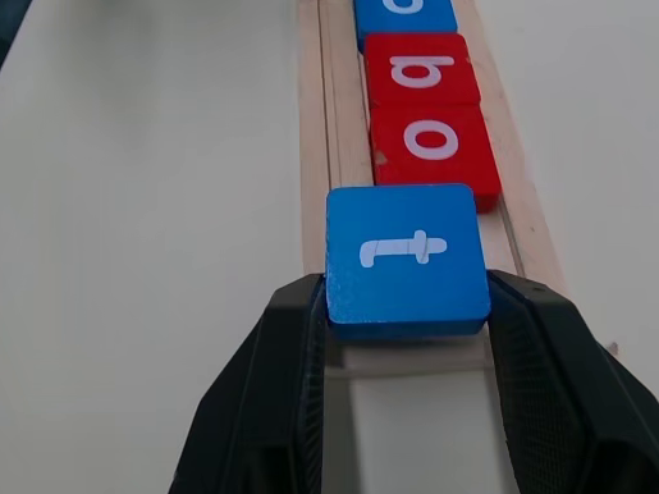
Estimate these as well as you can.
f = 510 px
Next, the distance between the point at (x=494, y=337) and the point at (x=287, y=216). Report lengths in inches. Roughly 2.6 in in a straight line.
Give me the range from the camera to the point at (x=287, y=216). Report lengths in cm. Roughly 13.6 cm from the viewpoint.
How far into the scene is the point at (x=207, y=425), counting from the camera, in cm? It's roughly 6.4 cm from the lens.
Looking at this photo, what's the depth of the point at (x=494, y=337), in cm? The camera is 9.2 cm from the point at (x=494, y=337).
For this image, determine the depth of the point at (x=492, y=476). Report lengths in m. Maybe 0.104 m.
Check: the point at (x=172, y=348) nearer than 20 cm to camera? yes
